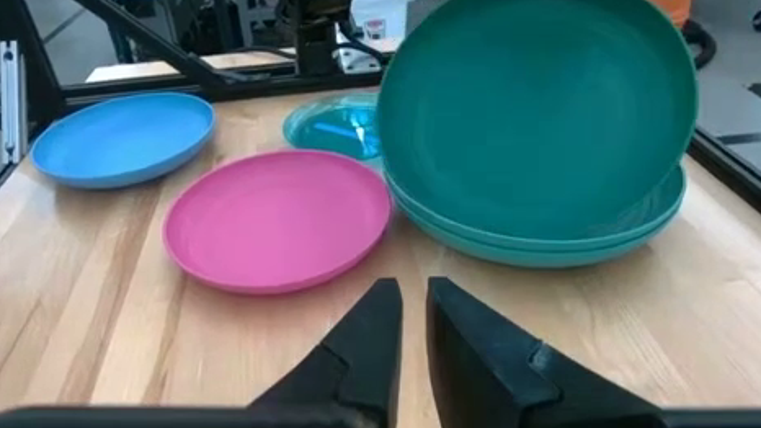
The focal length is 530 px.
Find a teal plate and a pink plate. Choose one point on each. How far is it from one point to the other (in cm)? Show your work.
Teal plate: pixel (539, 95), depth ≈ 45.6 cm
Pink plate: pixel (278, 221), depth ≈ 46.9 cm
Difference across the image ≈ 25.1 cm
Depth difference = 46.9 - 45.6 = 1.3 cm
Distance = √(difference across the image² + depth difference²) = √(25.1² + 1.3²) = 25.1 cm
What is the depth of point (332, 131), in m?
0.605
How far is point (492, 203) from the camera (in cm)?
44.7
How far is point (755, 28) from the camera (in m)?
3.017
